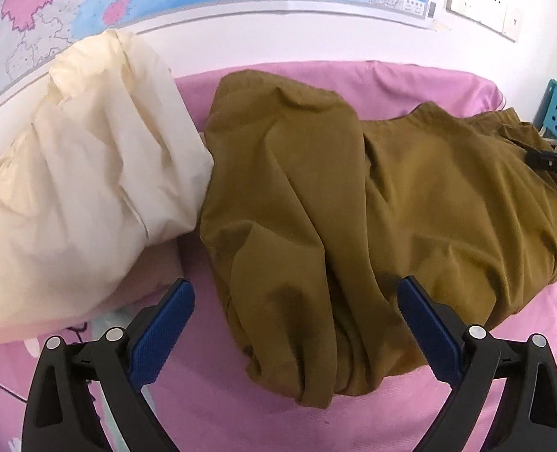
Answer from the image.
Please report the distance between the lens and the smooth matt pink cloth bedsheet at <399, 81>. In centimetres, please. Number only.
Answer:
30.2
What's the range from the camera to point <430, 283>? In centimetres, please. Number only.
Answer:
11.0
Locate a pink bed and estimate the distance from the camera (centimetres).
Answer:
<420, 77>, 30.2 cm
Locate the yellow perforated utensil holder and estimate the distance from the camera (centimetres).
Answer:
yellow perforated utensil holder not found
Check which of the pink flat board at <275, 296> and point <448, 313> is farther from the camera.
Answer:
can't see any pink flat board
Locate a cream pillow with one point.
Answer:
<81, 172>
